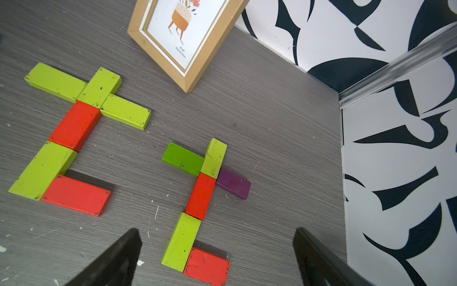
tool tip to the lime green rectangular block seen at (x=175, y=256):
15 centimetres
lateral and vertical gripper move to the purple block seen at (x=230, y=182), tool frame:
right 2 centimetres, then down 8 centimetres
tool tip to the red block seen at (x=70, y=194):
20 centimetres
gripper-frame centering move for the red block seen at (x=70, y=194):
left 18 centimetres, then down 4 centimetres
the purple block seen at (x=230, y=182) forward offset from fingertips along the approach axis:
15 centimetres
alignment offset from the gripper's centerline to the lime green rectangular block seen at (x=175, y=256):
left 6 centimetres, then down 12 centimetres
